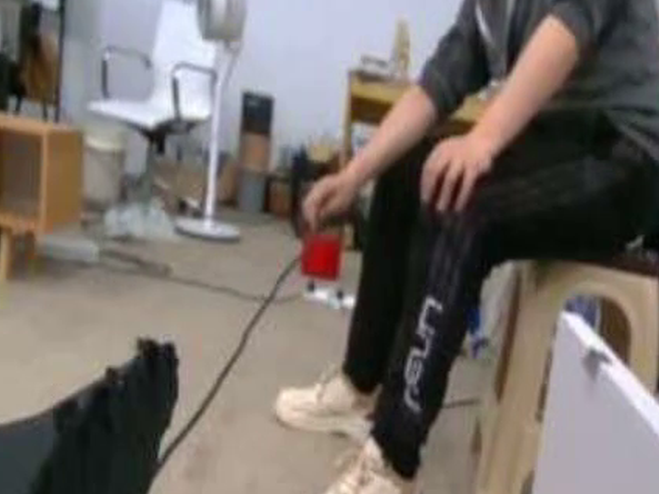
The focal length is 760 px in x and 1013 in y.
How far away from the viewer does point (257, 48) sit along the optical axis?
5531mm

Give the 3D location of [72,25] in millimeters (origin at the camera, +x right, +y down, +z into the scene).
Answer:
(-1750, -1127, 5706)

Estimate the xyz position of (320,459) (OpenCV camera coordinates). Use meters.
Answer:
(-0.015, 0.354, 1.664)

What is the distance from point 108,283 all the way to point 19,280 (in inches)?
11.30

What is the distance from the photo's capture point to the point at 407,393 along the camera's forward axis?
1323 millimetres

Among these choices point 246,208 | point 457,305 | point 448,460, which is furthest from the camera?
point 246,208

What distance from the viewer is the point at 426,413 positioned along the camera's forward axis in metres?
1.331

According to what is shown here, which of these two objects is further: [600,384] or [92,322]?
[92,322]

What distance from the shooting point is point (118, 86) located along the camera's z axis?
452.2 cm

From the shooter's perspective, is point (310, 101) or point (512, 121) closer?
point (512, 121)

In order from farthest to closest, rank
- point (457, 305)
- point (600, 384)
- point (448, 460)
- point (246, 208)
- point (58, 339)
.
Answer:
1. point (246, 208)
2. point (58, 339)
3. point (448, 460)
4. point (457, 305)
5. point (600, 384)

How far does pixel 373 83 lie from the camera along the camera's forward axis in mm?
4672

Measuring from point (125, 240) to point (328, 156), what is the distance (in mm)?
1596

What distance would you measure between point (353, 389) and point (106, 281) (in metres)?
1.353

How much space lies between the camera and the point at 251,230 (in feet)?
14.474

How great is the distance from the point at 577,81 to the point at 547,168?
0.177 m

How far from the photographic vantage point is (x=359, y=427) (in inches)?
70.38

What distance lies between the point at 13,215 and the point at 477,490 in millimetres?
1735

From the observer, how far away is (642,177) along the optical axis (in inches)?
57.49

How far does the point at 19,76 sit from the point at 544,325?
11.731ft

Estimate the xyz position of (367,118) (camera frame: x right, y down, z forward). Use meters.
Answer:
(0.261, -0.596, 4.903)

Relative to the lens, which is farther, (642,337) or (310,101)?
(310,101)

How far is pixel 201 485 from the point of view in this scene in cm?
146.0
